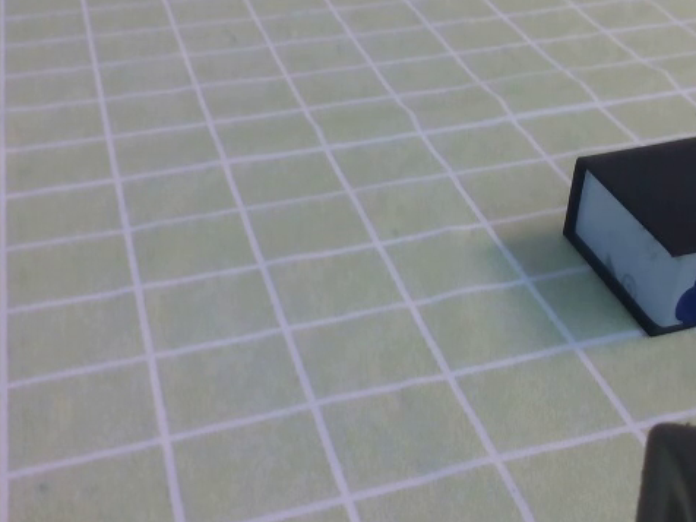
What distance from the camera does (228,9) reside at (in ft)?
1.81

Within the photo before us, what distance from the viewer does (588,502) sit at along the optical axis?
0.26 meters

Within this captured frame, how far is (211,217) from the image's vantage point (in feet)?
1.24

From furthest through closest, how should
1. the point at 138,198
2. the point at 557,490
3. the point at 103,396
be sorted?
1. the point at 138,198
2. the point at 103,396
3. the point at 557,490

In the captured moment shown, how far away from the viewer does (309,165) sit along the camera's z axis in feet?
1.34

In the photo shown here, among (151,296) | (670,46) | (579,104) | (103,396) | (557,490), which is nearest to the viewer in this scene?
(557,490)

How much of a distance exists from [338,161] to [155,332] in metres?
0.13

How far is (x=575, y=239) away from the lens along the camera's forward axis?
35.2 centimetres

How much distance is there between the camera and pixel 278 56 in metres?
0.50

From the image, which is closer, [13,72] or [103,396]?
[103,396]

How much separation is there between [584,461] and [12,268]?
0.23 m

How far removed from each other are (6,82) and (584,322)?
0.33 meters

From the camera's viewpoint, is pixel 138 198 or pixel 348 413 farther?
pixel 138 198

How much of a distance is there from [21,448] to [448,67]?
0.31 m

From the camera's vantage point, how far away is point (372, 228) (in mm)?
368

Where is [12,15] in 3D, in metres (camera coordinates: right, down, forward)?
(-0.201, -0.147, 0.548)

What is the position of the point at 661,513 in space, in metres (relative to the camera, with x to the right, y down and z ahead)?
(0.036, 0.029, 0.101)

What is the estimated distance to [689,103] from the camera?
446 millimetres

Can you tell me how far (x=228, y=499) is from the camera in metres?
0.26

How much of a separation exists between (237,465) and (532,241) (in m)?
0.16

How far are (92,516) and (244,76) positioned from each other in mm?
283

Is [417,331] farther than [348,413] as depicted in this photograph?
Yes

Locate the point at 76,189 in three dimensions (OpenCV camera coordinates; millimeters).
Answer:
(-119, -31, 396)
